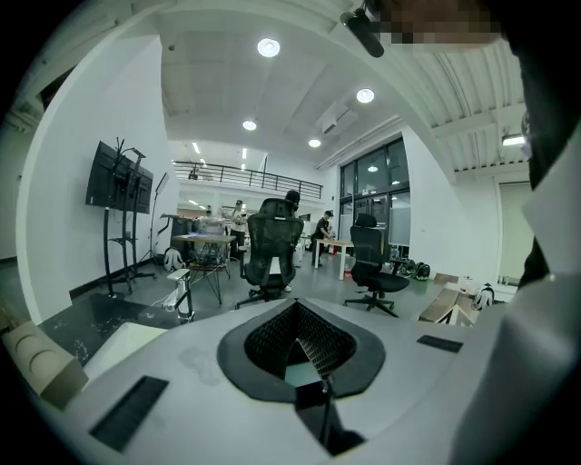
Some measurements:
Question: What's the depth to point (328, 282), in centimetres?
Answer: 237.2

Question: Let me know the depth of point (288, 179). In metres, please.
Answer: 6.531

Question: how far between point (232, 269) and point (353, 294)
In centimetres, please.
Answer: 235.6

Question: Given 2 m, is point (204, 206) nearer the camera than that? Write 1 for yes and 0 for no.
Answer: 0

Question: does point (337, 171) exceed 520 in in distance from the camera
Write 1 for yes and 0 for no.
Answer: 0

